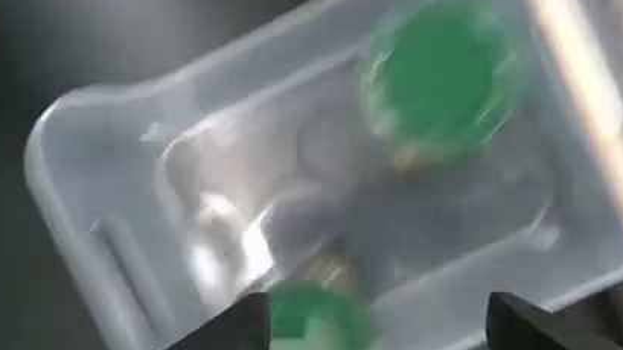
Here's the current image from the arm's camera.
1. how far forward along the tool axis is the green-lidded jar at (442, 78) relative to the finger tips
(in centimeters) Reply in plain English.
Only counting the approach direction, the green-lidded jar at (442, 78) is forward of the fingertip plane by 4.4 centimeters.
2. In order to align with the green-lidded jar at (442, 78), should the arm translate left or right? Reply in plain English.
Relative to the end effector, the green-lidded jar at (442, 78) falls on the right.
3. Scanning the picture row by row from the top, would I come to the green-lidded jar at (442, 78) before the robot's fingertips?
Yes.
